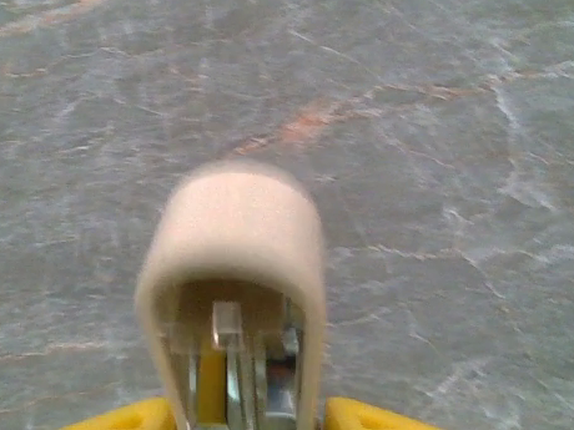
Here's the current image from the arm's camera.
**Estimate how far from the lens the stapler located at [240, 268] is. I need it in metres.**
0.057 m

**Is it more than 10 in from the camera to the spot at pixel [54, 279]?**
no

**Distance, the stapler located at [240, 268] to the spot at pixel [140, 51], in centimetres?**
14.6 cm

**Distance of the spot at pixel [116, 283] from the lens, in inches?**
5.2 in

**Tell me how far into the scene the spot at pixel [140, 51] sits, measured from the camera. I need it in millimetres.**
178 mm

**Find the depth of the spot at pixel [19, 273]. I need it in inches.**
5.3 in

